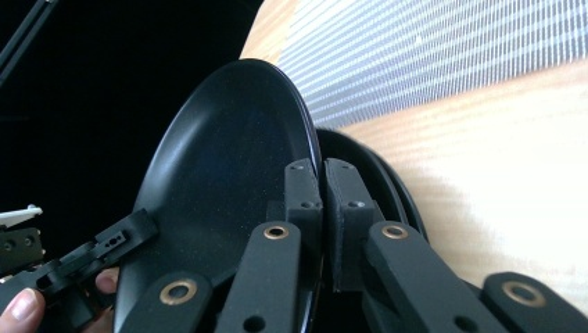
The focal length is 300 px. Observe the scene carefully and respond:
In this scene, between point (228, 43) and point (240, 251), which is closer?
point (240, 251)

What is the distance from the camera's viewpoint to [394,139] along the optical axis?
0.19 meters

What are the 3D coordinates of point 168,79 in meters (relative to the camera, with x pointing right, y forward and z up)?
(-0.479, 1.151, 0.331)

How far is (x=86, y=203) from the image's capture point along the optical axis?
104.0cm

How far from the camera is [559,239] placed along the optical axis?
0.360 feet

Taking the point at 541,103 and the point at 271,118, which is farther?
the point at 271,118

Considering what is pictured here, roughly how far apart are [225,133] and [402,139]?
12.0 cm

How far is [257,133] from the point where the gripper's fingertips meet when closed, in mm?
90

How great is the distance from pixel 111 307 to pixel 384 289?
247 millimetres

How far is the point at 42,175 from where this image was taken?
967mm

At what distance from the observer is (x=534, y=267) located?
0.11 meters

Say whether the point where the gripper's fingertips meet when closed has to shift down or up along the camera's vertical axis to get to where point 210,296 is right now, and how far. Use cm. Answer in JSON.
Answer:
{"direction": "down", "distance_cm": 1.8}

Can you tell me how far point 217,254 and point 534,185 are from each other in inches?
6.73

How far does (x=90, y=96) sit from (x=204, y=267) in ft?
3.55

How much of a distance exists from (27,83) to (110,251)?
1036 millimetres

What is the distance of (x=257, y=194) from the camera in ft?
0.61

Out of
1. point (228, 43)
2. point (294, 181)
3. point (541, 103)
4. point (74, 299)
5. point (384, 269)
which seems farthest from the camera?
point (228, 43)

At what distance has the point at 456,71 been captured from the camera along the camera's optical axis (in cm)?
17.3

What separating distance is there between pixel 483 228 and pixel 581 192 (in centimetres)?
3.5

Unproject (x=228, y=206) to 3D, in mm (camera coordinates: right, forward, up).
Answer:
(-44, 202, -27)

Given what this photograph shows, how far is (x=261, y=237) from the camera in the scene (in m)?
0.07

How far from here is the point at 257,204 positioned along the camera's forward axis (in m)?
0.18

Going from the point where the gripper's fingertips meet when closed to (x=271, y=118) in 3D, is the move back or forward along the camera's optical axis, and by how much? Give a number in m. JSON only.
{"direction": "forward", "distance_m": 0.068}

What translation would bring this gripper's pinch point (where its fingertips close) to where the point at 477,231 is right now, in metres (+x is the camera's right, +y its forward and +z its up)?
(0.072, 0.020, -0.022)

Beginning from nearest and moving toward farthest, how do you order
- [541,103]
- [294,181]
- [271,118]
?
[294,181]
[541,103]
[271,118]

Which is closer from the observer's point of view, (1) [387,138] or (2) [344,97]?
(1) [387,138]

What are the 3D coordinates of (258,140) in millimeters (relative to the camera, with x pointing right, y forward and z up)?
(-22, 191, 16)
